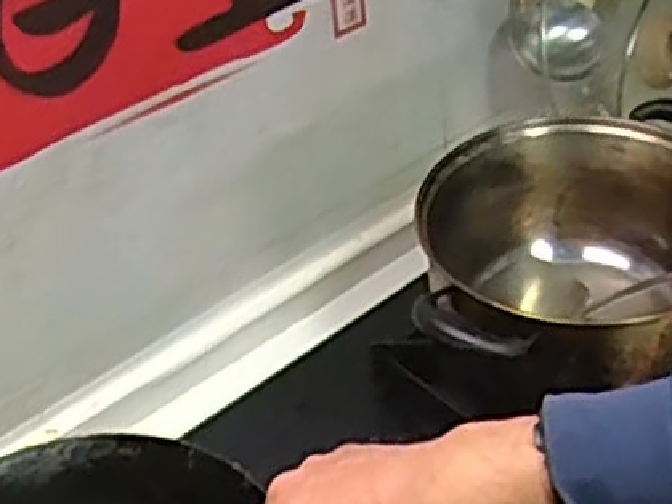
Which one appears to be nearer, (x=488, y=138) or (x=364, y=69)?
(x=488, y=138)

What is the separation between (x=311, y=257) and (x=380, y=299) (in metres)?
0.086

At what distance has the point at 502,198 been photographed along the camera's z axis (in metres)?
0.884

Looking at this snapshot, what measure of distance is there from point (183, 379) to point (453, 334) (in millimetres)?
312

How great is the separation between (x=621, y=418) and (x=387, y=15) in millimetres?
560

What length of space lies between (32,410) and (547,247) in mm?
438

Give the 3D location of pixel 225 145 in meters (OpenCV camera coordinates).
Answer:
(-0.089, -0.087, 0.864)

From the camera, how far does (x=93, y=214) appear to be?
32.02 inches

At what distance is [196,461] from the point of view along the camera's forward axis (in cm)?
68.7

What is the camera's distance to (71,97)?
2.466 ft

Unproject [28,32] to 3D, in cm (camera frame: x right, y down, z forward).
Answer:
(-20.3, -14.6, 71.3)

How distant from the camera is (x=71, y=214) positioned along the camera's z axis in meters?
0.799

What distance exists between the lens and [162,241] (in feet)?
2.846

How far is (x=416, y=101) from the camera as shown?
98.6 cm

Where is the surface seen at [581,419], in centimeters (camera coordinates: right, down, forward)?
(10.4, 7.1, 43.9)

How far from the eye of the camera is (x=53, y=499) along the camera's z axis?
2.214 feet

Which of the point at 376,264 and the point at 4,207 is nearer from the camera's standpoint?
the point at 4,207

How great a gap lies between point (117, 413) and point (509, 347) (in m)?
0.373

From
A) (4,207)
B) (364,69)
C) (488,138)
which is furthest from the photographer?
(364,69)

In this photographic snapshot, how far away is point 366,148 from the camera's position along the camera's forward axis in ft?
3.194

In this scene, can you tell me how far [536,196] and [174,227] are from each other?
0.306 metres

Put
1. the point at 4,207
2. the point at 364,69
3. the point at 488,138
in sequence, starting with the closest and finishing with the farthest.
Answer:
the point at 4,207, the point at 488,138, the point at 364,69
